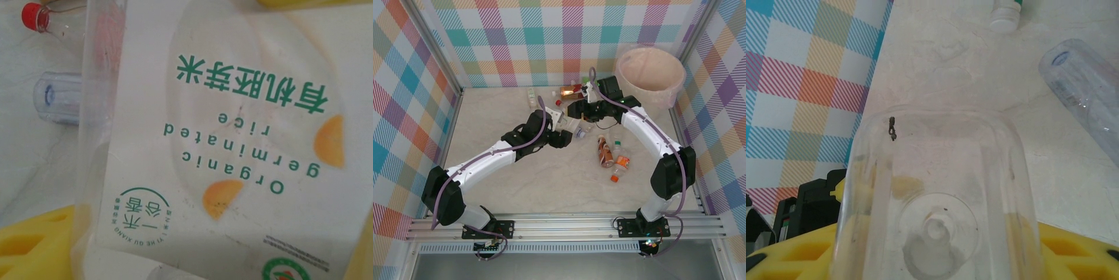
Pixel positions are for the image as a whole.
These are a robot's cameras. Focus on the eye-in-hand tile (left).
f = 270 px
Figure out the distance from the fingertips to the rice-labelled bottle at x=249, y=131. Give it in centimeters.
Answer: Close to 4.8 cm.
